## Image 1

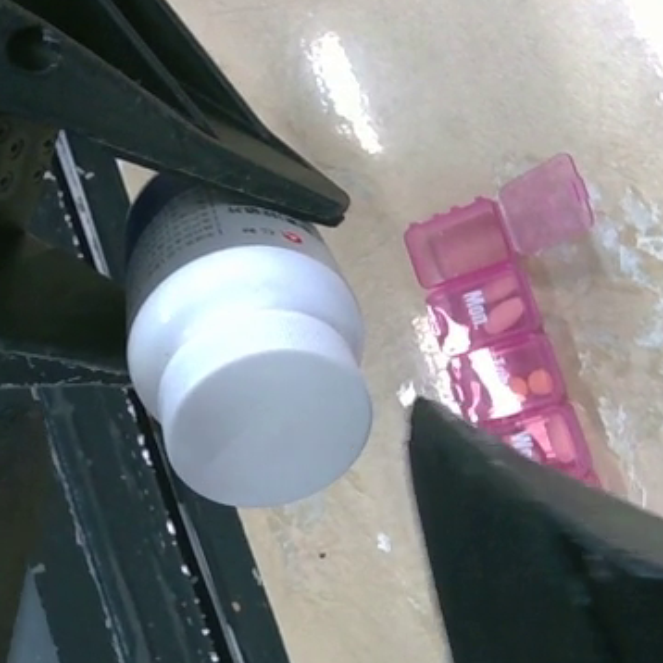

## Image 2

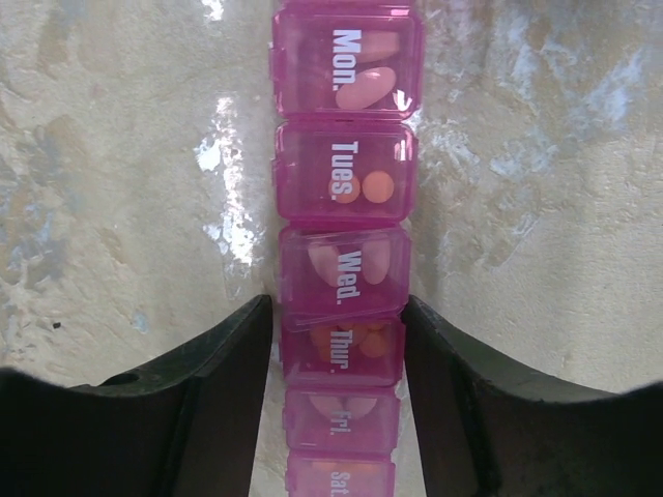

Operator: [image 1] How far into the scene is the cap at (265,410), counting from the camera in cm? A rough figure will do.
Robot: 13
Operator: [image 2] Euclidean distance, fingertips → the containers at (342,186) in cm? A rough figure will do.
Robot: 5
